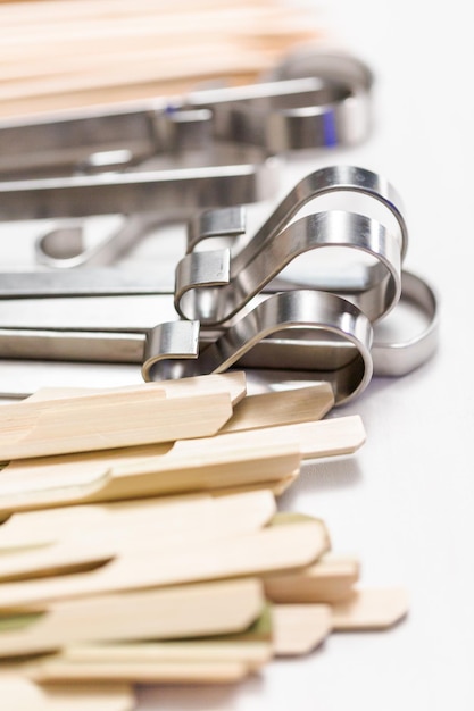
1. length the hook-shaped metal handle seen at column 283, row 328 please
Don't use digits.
Five centimetres.
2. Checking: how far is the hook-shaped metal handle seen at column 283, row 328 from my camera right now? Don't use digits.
Thirty-three centimetres.
